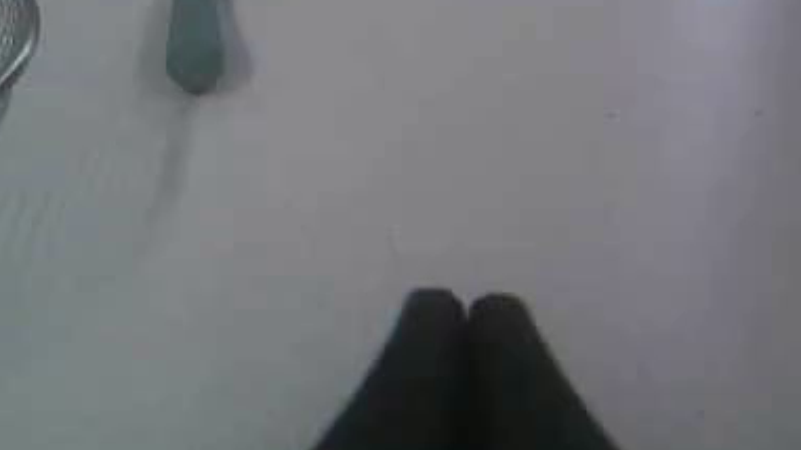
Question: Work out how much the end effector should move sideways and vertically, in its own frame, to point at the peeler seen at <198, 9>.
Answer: left: 12.1 centimetres / down: 6.1 centimetres

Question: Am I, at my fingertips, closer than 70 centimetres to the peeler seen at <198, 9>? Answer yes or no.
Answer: yes

